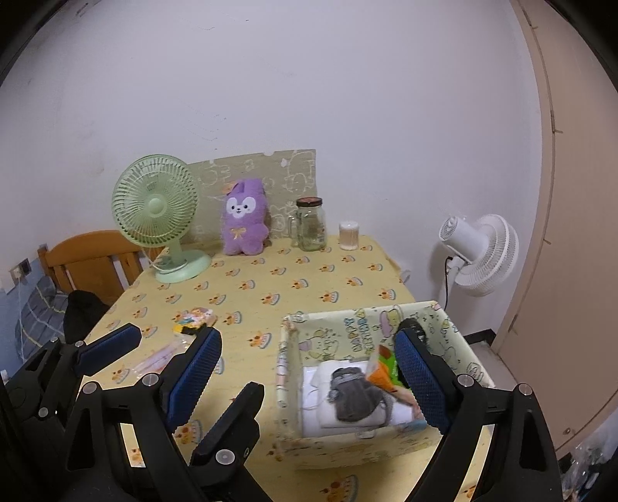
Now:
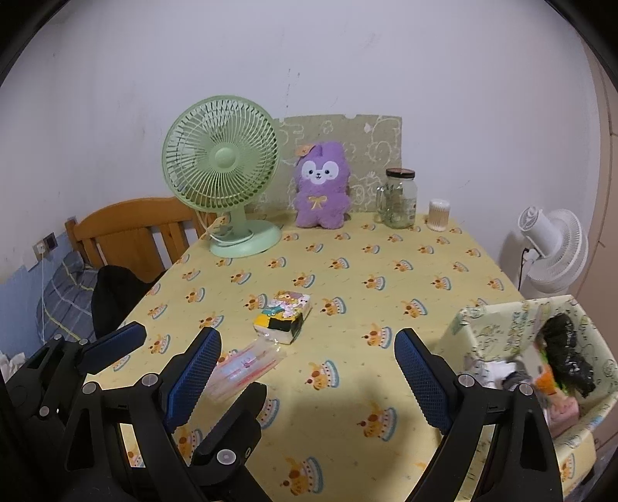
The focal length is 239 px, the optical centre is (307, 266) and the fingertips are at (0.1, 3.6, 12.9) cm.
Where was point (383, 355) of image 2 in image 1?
[261, 354]
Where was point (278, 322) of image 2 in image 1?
[188, 329]
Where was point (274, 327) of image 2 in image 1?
[185, 333]
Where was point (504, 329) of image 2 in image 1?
[341, 332]
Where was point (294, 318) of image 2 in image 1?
[199, 326]
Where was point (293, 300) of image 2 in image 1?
[201, 313]
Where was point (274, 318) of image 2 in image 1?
[186, 326]
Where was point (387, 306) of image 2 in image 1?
[274, 317]
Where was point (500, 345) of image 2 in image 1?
[344, 346]
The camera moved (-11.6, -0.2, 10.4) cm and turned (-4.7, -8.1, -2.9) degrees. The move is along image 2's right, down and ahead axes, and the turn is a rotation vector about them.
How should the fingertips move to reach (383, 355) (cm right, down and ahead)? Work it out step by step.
In image 1: (261, 354)
Lens distortion: too large to triangulate
Estimated depth ≈ 25.4 cm
Right of the camera ≈ 8.9 cm
Down from the camera ≈ 10.4 cm
Offset = (right, down, depth) − fingertips = (8.9, 10.4, 25.4) − (0.1, 3.6, 12.9) = (8.8, 6.8, 12.5) cm
Between the fingers? no
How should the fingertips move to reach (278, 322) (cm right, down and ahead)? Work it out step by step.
In image 1: (188, 329)
Lens distortion: too large to triangulate
Estimated depth ≈ 28.2 cm
Right of the camera ≈ -3.5 cm
Down from the camera ≈ 6.8 cm
Offset = (right, down, depth) − fingertips = (-3.5, 6.8, 28.2) − (0.1, 3.6, 12.9) = (-3.6, 3.2, 15.3) cm
Between the fingers? no
